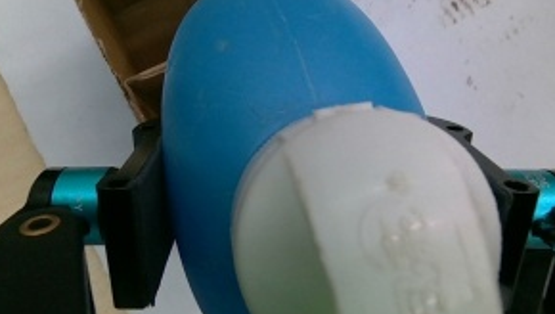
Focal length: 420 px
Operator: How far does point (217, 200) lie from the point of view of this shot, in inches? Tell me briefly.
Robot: Estimated at 3.2 in.
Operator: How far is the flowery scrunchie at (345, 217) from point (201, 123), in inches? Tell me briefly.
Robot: I don't see the flowery scrunchie anywhere in the frame.
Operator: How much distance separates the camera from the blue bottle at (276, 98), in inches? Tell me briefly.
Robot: The depth is 3.1 in.
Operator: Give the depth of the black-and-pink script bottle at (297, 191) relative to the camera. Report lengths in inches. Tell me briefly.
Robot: I don't see a black-and-pink script bottle.
